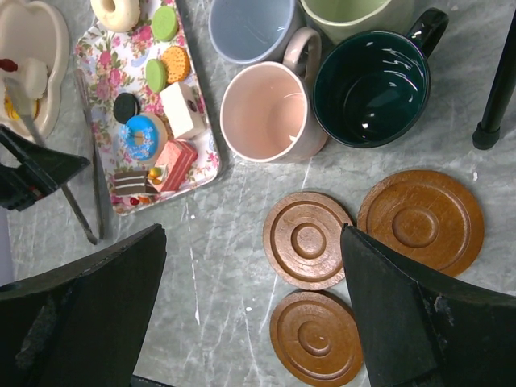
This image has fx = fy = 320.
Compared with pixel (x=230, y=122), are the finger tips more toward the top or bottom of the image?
bottom

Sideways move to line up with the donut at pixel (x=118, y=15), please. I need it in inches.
left 7.7in

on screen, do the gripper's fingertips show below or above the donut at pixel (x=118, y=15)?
below

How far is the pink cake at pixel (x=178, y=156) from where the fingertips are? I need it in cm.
roughly 27.3cm

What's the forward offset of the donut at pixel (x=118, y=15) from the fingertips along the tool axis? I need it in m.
roughly 0.376m

